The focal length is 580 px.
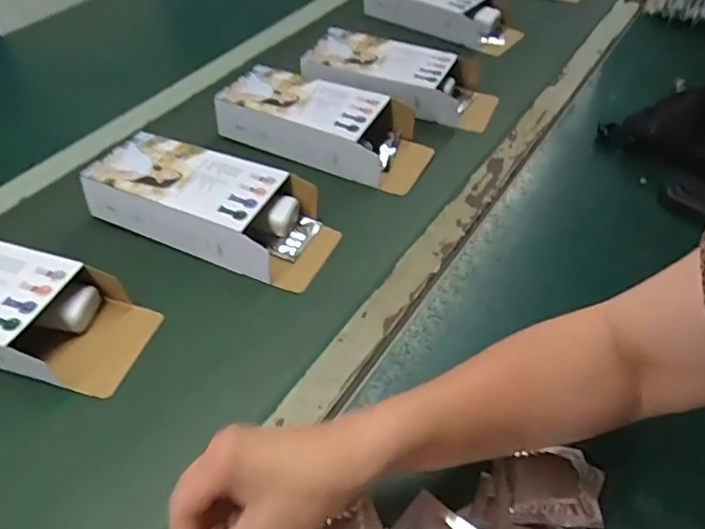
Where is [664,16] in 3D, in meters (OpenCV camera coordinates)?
(0.578, -0.460, 1.072)

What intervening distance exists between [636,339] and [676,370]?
0.028 m

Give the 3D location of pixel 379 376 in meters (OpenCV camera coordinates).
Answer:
(0.023, 0.095, 0.491)

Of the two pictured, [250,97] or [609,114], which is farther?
[609,114]

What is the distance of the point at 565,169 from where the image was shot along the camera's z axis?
2.292ft

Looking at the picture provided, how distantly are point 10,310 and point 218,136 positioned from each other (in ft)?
1.143

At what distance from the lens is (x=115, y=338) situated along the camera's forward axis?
20.64 inches

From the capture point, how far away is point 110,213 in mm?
608

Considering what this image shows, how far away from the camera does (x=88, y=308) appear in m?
0.525

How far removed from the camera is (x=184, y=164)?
61.3 cm

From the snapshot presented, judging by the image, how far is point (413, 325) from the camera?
529 millimetres

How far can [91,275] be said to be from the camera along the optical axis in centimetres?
53.1

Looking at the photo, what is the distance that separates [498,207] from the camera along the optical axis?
65.2 centimetres

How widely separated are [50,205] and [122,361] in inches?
9.37

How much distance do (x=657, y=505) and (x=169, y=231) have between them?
48.8 centimetres

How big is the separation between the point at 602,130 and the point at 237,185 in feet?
1.551

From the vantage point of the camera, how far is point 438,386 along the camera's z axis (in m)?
0.382

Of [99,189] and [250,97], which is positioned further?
[250,97]

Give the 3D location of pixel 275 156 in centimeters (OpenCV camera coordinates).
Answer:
(-9.6, -13.5, 71.9)

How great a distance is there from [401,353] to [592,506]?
0.187 m

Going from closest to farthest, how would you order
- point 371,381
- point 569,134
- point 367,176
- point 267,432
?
point 267,432 → point 371,381 → point 367,176 → point 569,134

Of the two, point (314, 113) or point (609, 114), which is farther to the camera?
point (609, 114)

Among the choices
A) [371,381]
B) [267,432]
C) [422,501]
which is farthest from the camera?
[371,381]
